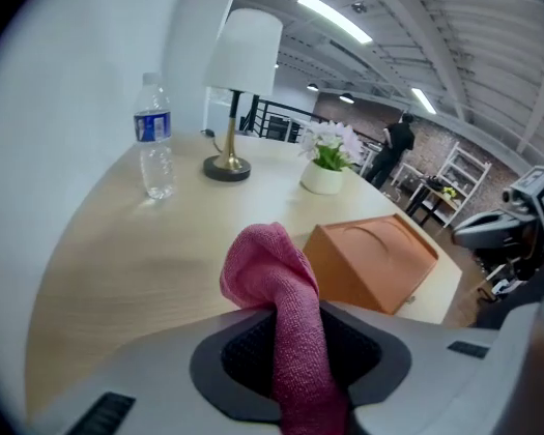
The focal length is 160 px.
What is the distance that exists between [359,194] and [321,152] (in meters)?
0.26

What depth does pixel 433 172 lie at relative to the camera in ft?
9.63

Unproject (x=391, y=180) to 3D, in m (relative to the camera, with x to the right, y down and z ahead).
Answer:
(3.512, -1.158, 3.843)

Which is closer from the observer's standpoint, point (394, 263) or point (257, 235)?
point (257, 235)

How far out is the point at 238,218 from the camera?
1.002 ft

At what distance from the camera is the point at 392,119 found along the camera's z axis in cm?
365.5

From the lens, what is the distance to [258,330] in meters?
0.07

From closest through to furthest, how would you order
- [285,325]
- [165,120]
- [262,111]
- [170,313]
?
1. [285,325]
2. [170,313]
3. [165,120]
4. [262,111]

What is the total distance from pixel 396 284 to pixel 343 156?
13.43 inches

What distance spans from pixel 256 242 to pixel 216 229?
7.35 inches

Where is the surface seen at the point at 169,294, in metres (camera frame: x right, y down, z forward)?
(-0.131, 0.094, 0.171)

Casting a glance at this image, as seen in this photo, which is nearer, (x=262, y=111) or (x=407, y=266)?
(x=407, y=266)

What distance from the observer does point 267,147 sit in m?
0.71

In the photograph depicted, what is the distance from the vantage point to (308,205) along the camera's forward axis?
39.0 centimetres

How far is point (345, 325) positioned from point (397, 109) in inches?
242.92

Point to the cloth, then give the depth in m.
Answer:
[274, 273], 0.099 m

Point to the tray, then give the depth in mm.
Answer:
[373, 258], 181 mm

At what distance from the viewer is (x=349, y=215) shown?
0.40m

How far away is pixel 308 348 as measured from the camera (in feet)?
0.22
